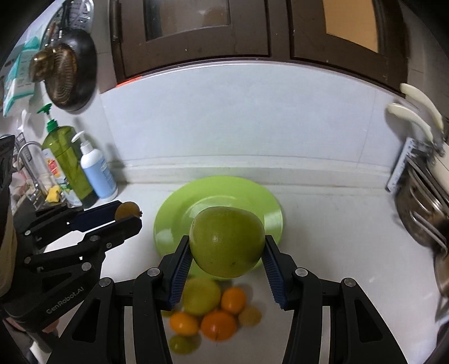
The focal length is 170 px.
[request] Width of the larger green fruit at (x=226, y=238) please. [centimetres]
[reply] About 4.5 centimetres
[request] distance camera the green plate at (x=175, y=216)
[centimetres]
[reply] About 29.9 centimetres
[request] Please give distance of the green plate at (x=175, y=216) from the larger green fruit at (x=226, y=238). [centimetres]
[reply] About 22.8 centimetres
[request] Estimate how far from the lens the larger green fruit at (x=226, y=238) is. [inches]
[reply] About 3.6 inches
